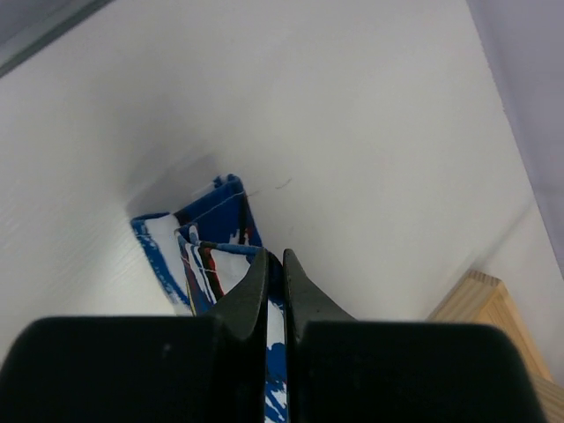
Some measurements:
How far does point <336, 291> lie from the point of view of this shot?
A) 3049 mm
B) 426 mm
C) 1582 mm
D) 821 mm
B) 426 mm
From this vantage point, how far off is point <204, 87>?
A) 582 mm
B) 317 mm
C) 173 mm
B) 317 mm
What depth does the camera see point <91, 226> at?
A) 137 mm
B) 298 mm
B) 298 mm
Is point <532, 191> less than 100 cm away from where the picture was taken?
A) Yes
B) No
A) Yes
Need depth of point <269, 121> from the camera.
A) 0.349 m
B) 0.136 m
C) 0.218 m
A) 0.349 m
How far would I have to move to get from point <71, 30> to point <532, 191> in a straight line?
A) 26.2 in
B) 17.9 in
A) 26.2 in
